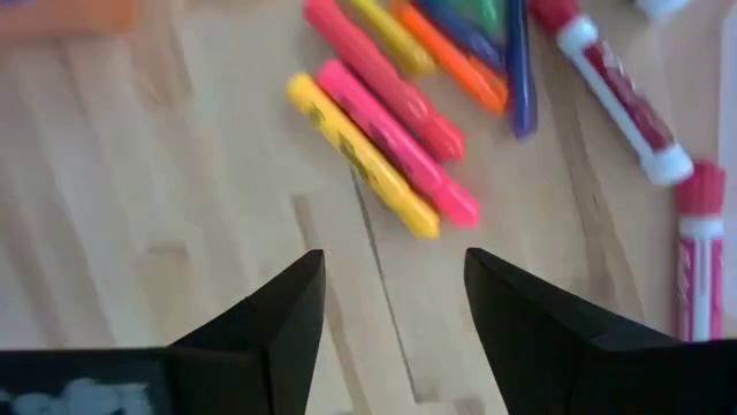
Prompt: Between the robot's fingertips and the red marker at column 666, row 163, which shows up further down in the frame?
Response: the robot's fingertips

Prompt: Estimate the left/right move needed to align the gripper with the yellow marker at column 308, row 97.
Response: 4.4 cm to the left

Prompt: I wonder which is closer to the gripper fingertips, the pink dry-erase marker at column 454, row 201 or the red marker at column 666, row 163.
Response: the pink dry-erase marker

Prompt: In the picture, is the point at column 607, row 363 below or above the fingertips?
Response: below

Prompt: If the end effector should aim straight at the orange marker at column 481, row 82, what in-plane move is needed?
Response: 5.2 cm to the right, 4.7 cm up

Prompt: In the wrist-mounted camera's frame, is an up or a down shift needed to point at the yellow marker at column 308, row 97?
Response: up

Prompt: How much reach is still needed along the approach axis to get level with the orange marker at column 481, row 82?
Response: about 11.6 cm

